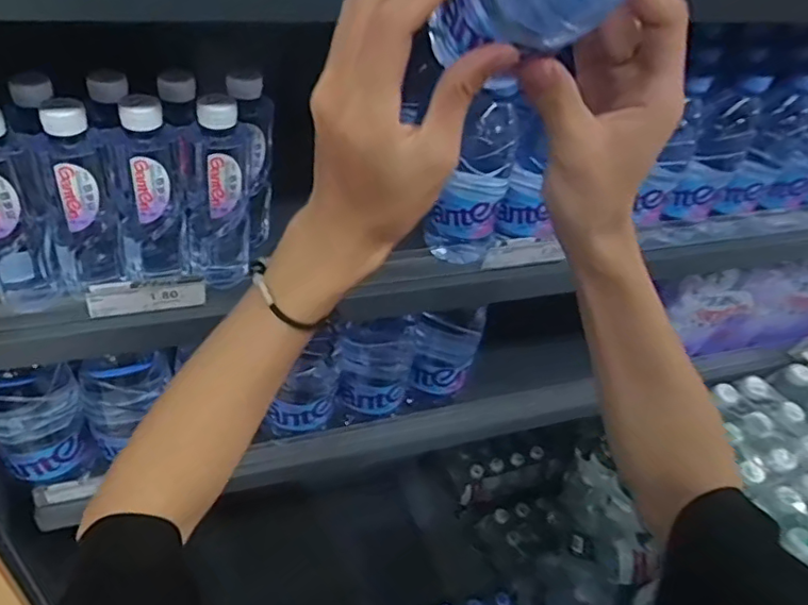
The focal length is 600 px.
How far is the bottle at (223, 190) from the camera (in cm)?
54.2
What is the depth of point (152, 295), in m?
0.539
